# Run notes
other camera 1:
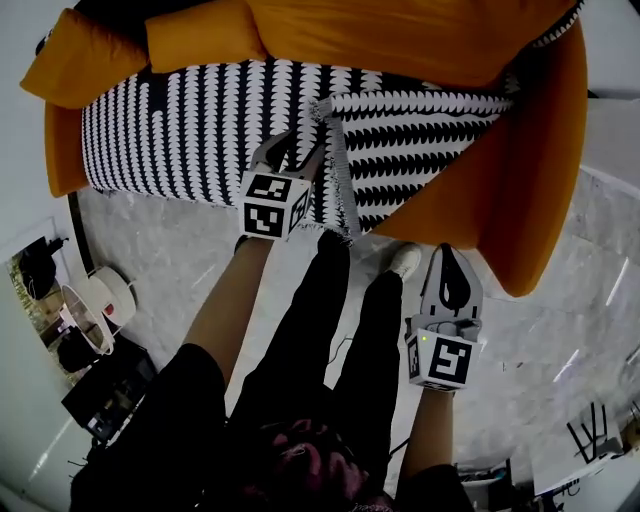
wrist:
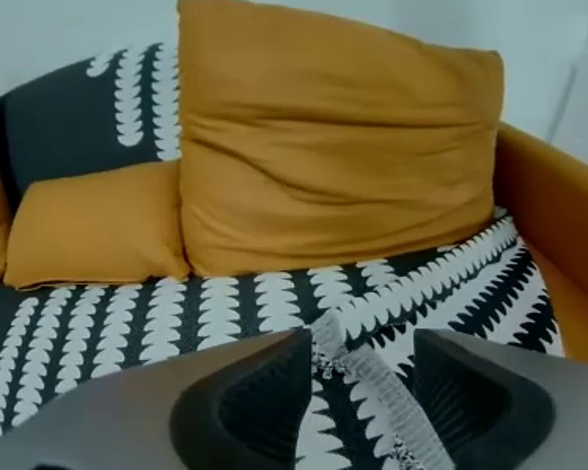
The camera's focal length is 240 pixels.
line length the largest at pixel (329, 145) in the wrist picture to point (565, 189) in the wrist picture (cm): 42
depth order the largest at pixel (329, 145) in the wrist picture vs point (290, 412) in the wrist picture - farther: largest at pixel (329, 145) in the wrist picture
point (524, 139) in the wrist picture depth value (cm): 31
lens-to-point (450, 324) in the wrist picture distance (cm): 21
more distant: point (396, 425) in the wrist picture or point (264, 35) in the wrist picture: point (264, 35) in the wrist picture
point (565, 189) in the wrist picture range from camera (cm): 23
